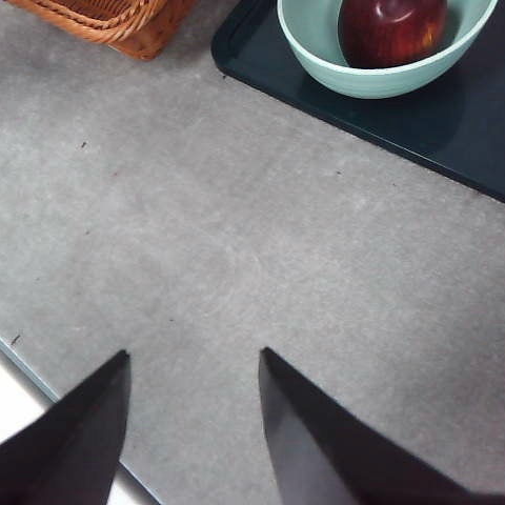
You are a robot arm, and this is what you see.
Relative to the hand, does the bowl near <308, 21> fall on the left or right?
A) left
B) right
B
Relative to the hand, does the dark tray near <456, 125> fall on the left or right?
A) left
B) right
B
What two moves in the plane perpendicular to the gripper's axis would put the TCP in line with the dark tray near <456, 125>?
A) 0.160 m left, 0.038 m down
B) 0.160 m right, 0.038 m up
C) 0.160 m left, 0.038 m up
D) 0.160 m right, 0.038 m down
B
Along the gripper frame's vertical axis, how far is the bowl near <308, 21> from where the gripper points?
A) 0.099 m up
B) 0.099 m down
A
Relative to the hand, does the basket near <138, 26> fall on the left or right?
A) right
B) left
B
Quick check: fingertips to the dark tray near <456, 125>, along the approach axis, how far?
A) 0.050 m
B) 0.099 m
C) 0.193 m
C
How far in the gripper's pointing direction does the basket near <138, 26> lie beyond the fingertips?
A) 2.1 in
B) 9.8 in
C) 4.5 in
B
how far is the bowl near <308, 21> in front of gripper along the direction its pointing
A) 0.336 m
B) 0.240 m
B
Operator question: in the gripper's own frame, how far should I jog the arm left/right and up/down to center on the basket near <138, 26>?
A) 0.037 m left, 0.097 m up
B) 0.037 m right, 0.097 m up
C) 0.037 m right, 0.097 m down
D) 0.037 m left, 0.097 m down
A
